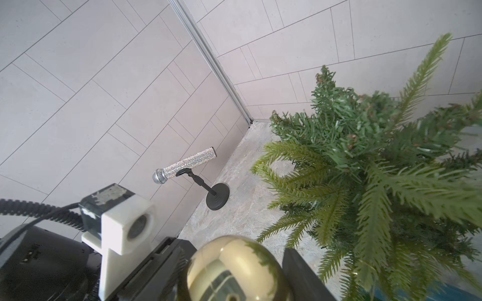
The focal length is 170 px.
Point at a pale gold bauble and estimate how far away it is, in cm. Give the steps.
Location: (235, 271)
Endpoints: (187, 268), (281, 268)
Apparent size = 281 - 187 = 94 px
True size ≈ 4.6 cm
Distance from the camera = focal length × true size / apparent size = 170 × 4.6 / 94 = 8.3 cm
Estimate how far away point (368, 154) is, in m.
0.152
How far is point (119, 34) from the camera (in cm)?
53.7
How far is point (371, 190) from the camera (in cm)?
13.8
